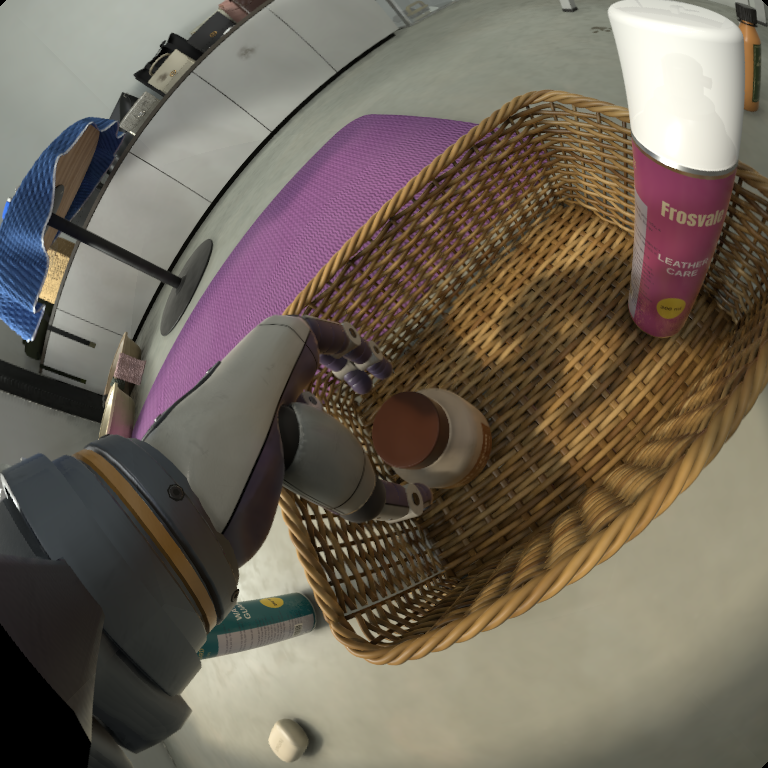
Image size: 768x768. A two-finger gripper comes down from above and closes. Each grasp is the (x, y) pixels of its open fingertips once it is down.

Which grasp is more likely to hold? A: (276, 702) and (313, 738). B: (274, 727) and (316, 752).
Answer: B

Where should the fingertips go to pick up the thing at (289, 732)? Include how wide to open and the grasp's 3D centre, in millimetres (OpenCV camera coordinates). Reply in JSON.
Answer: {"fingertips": [[276, 713], [312, 761]], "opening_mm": 90, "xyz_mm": [-122, 478, 236]}

